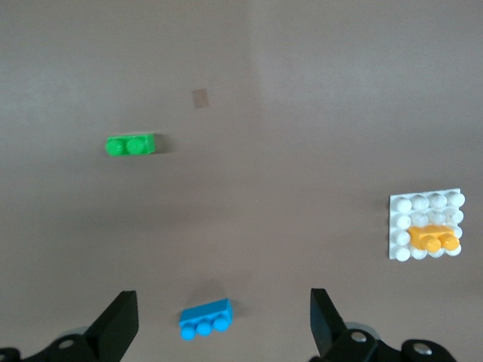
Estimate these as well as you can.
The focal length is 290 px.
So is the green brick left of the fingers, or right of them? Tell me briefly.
Left.
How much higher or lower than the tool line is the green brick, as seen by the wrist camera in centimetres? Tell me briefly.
9.7 centimeters up.
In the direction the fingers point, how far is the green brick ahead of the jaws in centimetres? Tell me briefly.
The green brick: 29.2 centimeters.
